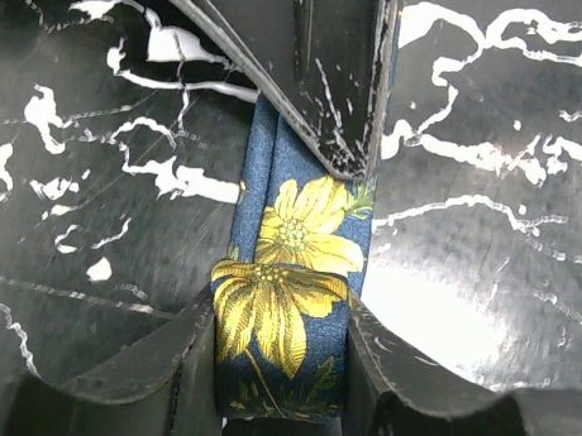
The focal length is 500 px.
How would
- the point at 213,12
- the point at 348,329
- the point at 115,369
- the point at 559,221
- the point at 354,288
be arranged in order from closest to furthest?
the point at 115,369 < the point at 348,329 < the point at 213,12 < the point at 354,288 < the point at 559,221

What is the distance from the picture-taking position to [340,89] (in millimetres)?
134

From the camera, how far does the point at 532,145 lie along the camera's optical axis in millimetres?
179

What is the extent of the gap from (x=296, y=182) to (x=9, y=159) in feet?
0.298

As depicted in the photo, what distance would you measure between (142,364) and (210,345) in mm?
16

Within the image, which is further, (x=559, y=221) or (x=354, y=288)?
(x=559, y=221)

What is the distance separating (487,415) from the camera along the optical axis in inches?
1.34

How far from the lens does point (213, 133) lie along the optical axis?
6.51 inches

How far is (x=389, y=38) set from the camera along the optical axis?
12.2 cm

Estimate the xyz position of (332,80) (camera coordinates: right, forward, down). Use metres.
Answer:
(0.011, 0.133, -0.037)

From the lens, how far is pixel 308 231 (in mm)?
153

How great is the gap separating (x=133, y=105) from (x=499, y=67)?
0.133m

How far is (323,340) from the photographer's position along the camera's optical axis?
10.7cm

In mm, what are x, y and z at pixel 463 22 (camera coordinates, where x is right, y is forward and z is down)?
(65, 187, -74)

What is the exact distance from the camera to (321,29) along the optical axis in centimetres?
12.6

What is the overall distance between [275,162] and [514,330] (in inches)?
3.81

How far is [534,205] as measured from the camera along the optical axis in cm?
17.4

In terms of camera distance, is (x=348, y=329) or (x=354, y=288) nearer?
(x=348, y=329)

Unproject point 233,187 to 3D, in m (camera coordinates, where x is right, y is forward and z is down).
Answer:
(-0.019, 0.162, -0.010)

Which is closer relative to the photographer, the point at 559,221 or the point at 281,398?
the point at 281,398

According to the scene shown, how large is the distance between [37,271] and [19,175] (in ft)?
0.103

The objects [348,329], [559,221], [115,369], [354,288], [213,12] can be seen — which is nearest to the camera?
[115,369]

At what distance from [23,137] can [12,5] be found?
0.156ft
